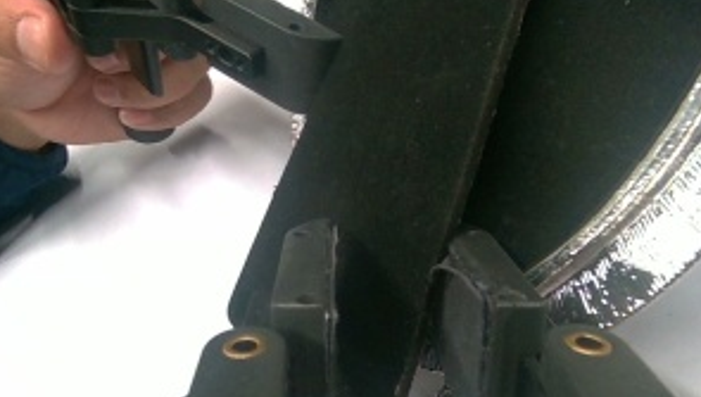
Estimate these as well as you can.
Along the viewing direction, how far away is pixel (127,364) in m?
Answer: 0.176 metres
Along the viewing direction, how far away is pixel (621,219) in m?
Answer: 0.097 metres
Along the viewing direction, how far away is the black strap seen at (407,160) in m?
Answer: 0.099 metres
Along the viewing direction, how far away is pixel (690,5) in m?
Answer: 0.091 metres
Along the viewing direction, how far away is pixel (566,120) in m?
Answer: 0.106 metres
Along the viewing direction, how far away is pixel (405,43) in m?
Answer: 0.122 metres
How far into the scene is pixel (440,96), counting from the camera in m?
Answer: 0.112 metres
